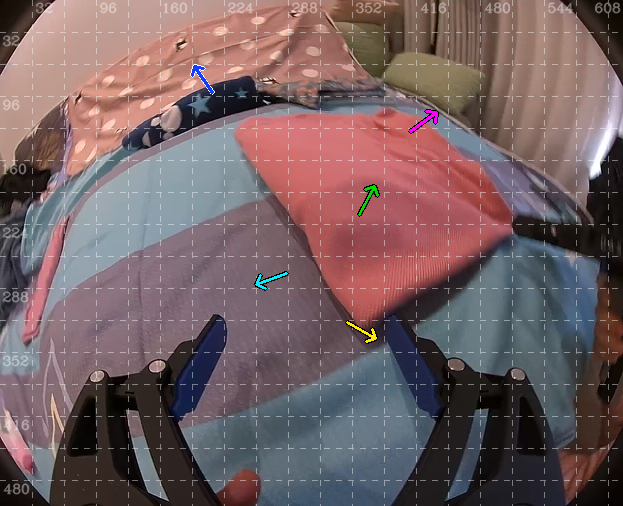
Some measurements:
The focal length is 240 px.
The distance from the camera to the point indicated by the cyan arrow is 15.3 cm.
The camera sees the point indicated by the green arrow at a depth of 15.3 cm.
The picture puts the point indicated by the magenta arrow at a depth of 53.0 cm.
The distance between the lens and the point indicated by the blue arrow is 72.1 cm.
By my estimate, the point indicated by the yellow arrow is 12.5 cm from the camera.
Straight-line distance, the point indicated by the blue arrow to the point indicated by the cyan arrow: 111.7 cm.
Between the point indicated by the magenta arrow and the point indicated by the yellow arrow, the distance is 69.0 cm.
